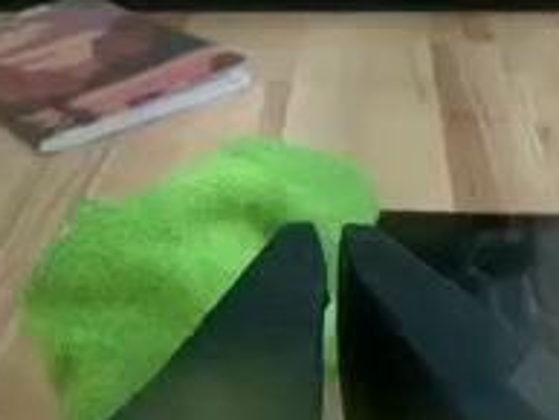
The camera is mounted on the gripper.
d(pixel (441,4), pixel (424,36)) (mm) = 68
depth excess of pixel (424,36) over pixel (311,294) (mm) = 593
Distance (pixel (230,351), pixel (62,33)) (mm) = 665
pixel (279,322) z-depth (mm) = 85
